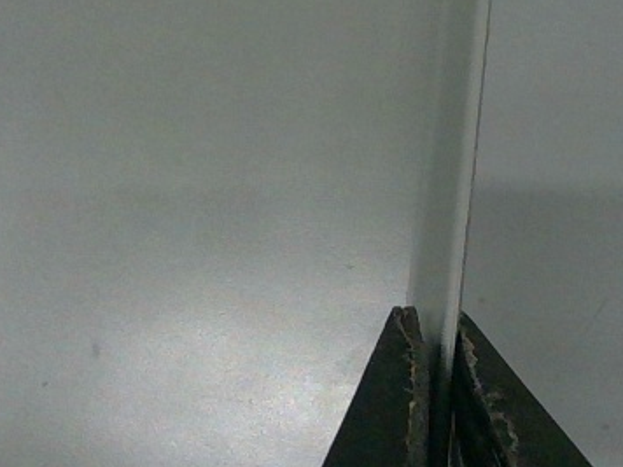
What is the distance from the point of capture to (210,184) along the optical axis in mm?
123

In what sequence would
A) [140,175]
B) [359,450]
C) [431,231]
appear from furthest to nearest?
[140,175] > [431,231] > [359,450]

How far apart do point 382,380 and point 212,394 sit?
41 mm

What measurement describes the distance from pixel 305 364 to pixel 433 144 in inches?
1.63

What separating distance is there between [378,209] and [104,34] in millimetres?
67

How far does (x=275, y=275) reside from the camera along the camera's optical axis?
11.7 centimetres

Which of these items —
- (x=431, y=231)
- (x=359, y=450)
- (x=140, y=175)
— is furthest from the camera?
(x=140, y=175)

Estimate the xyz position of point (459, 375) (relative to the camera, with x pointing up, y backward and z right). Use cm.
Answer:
(-1.7, -8.4, 1.8)

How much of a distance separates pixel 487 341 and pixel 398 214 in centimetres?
3.0

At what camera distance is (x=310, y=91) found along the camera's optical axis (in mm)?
123

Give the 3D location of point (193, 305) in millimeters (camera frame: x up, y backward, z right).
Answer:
(-12, -119, -19)

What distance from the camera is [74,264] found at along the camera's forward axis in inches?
4.98

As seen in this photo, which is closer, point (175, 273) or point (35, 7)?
point (175, 273)

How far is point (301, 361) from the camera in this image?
0.112 m

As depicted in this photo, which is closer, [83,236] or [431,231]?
[431,231]

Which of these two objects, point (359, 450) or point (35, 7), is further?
point (35, 7)

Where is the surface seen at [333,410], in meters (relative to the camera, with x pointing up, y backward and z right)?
(-0.027, -0.110, 0.004)

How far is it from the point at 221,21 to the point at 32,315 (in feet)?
0.206

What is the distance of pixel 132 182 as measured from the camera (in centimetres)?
12.8

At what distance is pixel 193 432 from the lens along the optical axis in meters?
0.115

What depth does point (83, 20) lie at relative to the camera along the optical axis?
0.140 meters

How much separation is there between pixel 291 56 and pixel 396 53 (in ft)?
0.063

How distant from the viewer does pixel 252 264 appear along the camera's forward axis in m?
0.118
